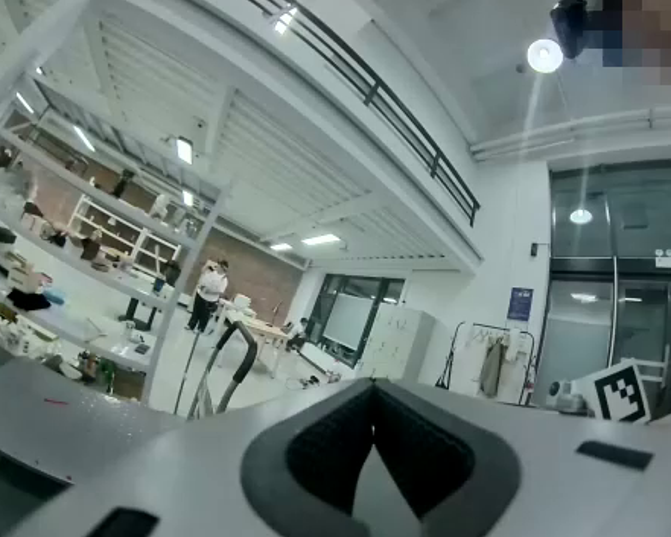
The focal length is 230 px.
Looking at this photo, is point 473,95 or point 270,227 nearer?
point 473,95

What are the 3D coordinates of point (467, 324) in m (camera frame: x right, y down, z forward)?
(1.760, 0.774, 2.732)

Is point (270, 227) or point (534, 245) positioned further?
point (270, 227)

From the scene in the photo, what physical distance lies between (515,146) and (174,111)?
5.284 m

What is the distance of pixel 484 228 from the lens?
3281 millimetres

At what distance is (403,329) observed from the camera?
10.851 feet

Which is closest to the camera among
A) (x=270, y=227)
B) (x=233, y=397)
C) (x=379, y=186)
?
(x=379, y=186)

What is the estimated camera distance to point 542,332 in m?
2.204

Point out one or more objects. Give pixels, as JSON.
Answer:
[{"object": "cart", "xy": [37, 417]}]

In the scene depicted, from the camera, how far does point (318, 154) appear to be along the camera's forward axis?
2434mm

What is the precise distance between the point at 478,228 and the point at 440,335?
6.215 feet

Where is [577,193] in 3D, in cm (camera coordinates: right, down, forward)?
(385.1, -121.6, 241.2)

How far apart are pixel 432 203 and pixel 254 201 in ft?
10.995

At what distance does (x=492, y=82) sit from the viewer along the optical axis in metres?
2.653

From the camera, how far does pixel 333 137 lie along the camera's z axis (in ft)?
5.746

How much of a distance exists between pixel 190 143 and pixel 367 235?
3.003 meters

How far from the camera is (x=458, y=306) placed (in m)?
3.171

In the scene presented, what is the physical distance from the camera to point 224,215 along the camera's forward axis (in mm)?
5797
